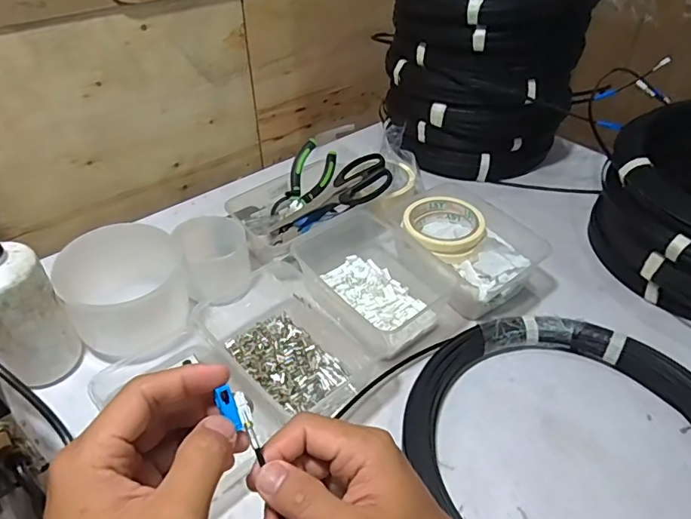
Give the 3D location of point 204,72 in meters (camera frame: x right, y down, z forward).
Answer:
(-0.225, -0.300, 0.808)

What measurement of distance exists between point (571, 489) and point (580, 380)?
119 mm

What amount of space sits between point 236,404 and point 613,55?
4.187 ft

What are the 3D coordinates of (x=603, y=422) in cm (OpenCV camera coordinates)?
(24.7, 15.6, 48.1)

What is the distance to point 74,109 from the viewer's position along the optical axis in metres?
0.705

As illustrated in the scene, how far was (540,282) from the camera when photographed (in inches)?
24.50

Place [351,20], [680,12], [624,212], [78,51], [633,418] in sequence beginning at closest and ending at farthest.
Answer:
[633,418], [624,212], [78,51], [351,20], [680,12]

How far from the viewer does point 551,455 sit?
458 millimetres

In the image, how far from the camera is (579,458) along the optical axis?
45.8 centimetres

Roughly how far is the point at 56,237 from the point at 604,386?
776 mm

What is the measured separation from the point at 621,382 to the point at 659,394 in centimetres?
3.4

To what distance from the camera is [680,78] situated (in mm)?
1218

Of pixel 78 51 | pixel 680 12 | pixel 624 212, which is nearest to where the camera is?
pixel 624 212

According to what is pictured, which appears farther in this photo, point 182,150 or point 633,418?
point 182,150

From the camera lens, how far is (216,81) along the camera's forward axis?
2.718 ft

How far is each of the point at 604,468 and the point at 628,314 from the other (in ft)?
0.660

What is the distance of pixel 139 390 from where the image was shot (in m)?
0.248

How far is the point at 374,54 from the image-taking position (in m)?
1.009

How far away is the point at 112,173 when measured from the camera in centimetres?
78.9

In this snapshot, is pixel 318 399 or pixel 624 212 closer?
pixel 318 399

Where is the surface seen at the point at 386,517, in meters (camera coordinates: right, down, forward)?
(0.021, 0.131, 0.256)

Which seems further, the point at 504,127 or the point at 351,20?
the point at 351,20

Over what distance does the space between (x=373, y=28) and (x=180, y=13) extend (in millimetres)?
386
